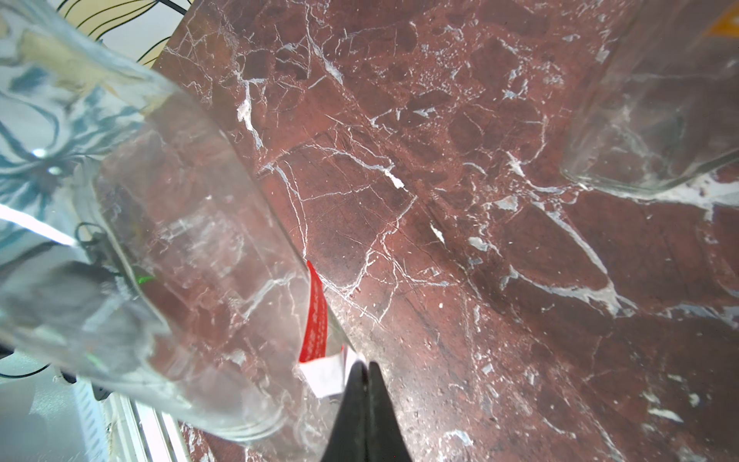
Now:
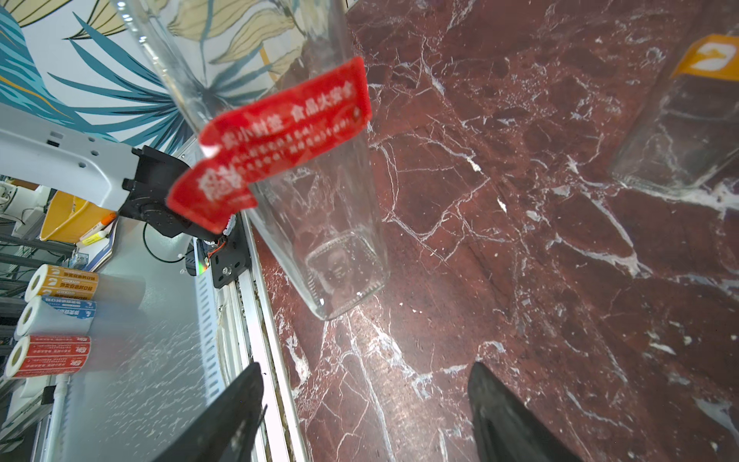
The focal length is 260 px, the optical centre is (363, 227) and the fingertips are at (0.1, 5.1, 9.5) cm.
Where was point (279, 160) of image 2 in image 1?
out of view
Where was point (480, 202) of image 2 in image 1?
[410, 232]
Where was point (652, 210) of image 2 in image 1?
[623, 217]
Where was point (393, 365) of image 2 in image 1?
out of view
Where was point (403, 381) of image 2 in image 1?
out of view
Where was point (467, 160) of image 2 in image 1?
[386, 174]
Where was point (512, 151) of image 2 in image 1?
[438, 154]
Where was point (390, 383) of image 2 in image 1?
out of view
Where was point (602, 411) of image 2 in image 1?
out of view
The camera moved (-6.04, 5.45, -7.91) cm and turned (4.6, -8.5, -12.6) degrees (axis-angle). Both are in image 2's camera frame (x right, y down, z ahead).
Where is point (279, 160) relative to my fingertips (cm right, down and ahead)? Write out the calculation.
In image 1: out of view, so can't triangulate
Depth by eye ~ 9.5 cm
Right of the camera = (x - centre x) * depth / focal length = (279 - 363) * 9.5 / 260 = -3.1 cm
Down from the camera = (y - centre y) * depth / focal length = (160 - 227) * 9.5 / 260 = -2.4 cm
Offset = (right, down, depth) - fingertips = (-3.1, -2.4, 9.5) - (0.1, 5.1, 9.5) = (-3.2, -7.5, 0.0) cm
Between the fingers? no
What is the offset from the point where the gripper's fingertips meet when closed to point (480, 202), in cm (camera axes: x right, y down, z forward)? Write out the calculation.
In image 1: (410, 232)
Lens distortion: small
Corrected for the turn = (410, 232) rotated by (-4.6, 8.5, 12.6) degrees = (447, 268)
Disparity in y = 268 - 202 = 66 px
Pixels from centre = 268 - 227 = 41 px
Depth = (focal length * move down - pixels from centre * move ahead) / disparity = (260 * 5.45 - 41 * (-7.91)) / 66 = (1417 - (-324.31)) / 66 = 1741.31 / 66 = 26.4 cm
Right of the camera = (x - centre x) * depth / focal length = (480 - 363) * 26.4 / 260 = 11.9 cm
Down from the camera = (y - centre y) * depth / focal length = (202 - 227) * 26.4 / 260 = -2.5 cm
Offset = (right, down, depth) - fingertips = (11.9, -2.5, 26.4) - (0.1, 5.1, 9.5) = (11.8, -7.6, 16.9) cm
Between the fingers? no
